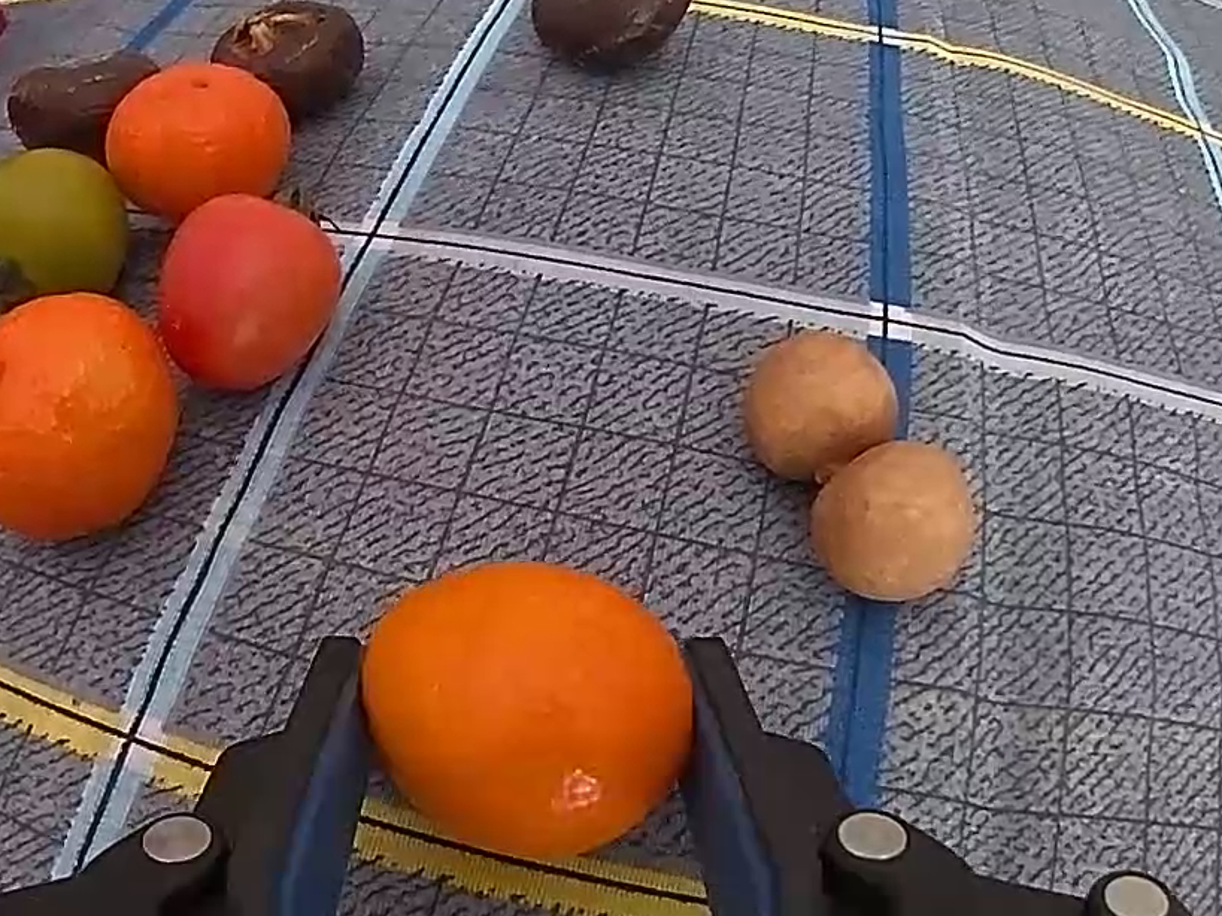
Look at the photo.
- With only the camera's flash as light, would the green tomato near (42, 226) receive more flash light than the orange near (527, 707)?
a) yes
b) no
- b) no
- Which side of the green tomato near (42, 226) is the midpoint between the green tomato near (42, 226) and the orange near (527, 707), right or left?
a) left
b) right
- b) right
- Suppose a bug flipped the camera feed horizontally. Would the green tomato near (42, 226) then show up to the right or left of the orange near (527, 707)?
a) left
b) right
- b) right
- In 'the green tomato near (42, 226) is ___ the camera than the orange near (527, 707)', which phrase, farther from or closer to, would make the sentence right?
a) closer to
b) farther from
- b) farther from
